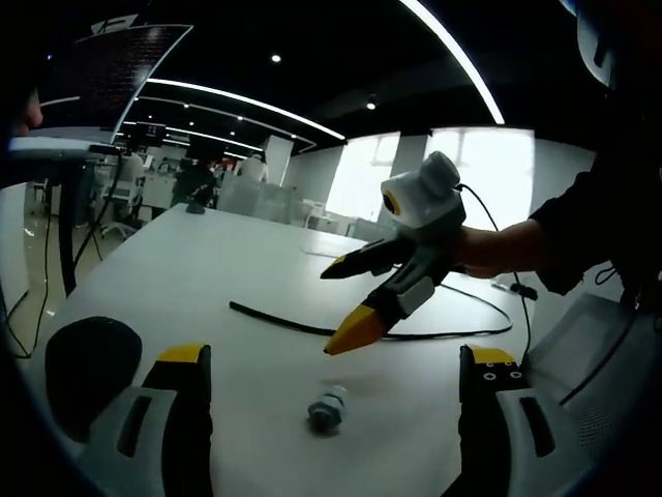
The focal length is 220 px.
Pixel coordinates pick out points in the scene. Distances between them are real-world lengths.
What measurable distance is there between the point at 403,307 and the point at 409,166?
3579mm

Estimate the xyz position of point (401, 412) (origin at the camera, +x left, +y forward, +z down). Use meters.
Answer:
(-0.055, 0.138, 0.133)

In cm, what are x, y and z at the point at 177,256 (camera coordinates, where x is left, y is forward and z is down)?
(27.3, 30.8, 1.0)

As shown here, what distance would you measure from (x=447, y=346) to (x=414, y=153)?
3552mm

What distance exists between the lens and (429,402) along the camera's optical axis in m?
0.153

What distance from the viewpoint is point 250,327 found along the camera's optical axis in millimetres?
207

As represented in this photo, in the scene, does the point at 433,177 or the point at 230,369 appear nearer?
the point at 230,369

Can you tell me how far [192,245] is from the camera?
15.30 inches

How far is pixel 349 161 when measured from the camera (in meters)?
4.621

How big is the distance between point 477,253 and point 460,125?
3.372 metres

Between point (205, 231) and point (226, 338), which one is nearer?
point (226, 338)

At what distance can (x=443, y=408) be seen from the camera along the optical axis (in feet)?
0.473

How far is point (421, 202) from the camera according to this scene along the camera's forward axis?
0.568ft

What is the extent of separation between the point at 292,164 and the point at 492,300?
6755 millimetres

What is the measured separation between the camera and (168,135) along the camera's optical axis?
167.48 inches

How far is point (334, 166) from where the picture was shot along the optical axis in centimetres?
499.8

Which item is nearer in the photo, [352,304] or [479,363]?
[479,363]

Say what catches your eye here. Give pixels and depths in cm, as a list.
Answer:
- gland [328,410]: 10.7 cm
